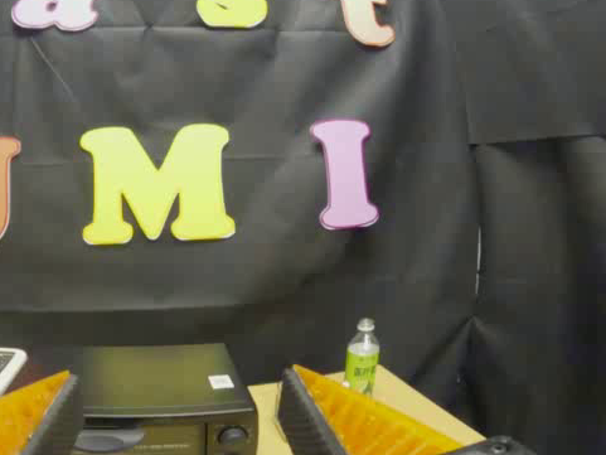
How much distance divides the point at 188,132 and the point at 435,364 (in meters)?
1.023

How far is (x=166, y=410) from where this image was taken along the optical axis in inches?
16.75

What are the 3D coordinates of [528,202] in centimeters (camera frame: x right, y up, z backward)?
(64.6, 7.2, -100.1)

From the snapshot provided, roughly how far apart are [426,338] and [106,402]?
3.029ft

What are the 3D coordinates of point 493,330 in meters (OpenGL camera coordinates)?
(0.598, -0.344, -1.090)

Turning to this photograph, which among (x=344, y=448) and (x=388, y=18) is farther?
(x=388, y=18)

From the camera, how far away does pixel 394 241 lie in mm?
1088

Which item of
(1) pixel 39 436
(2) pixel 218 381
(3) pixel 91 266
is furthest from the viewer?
(3) pixel 91 266

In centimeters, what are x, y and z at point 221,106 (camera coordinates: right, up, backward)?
(-18.8, 34.0, -93.9)

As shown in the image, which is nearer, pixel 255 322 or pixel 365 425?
pixel 365 425

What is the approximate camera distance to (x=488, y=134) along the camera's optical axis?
1.096 meters

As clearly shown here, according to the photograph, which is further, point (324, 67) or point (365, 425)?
point (324, 67)

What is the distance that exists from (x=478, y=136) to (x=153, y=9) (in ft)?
3.310

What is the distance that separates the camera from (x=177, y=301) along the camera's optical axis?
0.880m

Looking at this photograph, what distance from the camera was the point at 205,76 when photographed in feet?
3.024

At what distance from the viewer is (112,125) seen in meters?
0.847

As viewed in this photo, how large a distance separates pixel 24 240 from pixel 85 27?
0.643 m

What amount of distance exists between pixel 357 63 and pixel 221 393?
999 mm

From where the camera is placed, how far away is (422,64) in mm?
1115

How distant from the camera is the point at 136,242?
0.859 meters

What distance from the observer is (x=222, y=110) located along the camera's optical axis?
941mm

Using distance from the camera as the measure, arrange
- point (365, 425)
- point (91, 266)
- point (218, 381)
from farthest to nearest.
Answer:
point (91, 266)
point (218, 381)
point (365, 425)

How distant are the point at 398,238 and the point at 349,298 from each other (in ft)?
0.740
